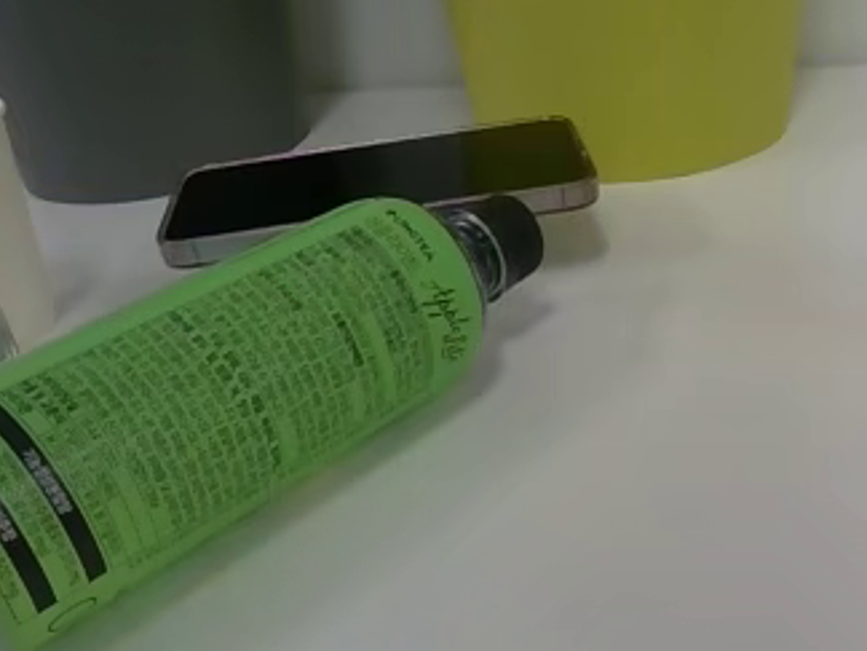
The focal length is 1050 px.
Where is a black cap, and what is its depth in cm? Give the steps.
Location: (520, 242)
Endpoints: (496, 197), (526, 278)
Size in pixels = √((526 − 496)² + (278 − 197)²) = 86 px
Physical size ≈ 2.8 cm
Depth = focal length × physical size / size in pixels = 1050 × 2.8 / 86 = 34.2 cm
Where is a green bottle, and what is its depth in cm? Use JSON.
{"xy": [38, 496], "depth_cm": 23.2}
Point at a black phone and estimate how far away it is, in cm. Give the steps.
Location: (204, 218)
Endpoints: (163, 221), (587, 157)
Size in pixels = √((587 − 163)² + (221 − 157)²) = 429 px
Physical size ≈ 16.0 cm
Depth = focal length × physical size / size in pixels = 1050 × 16.0 / 429 = 39.2 cm
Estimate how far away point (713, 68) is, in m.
0.45
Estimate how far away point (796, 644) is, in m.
0.24
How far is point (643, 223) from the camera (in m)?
0.44
